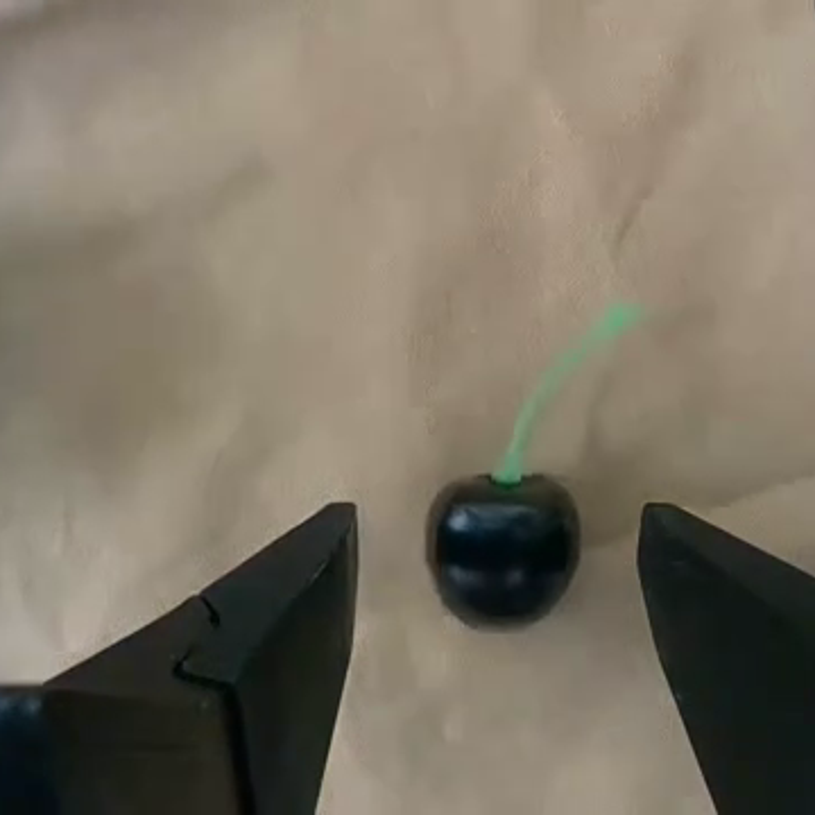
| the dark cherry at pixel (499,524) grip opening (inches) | 0.9 |
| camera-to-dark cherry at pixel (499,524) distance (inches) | 4.3 |
